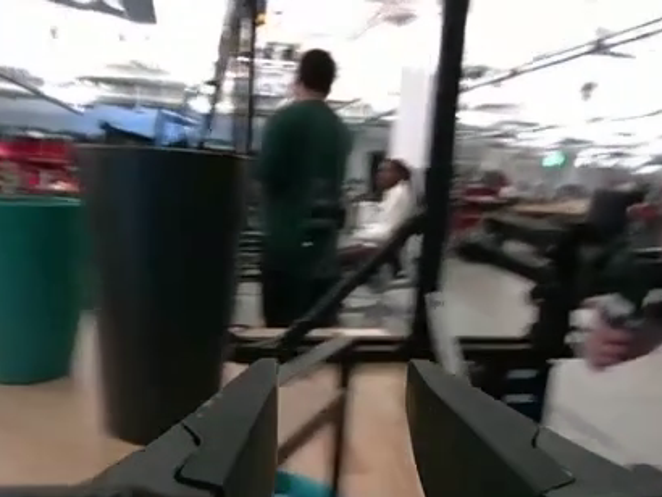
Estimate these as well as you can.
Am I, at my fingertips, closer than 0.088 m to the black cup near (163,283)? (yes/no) No
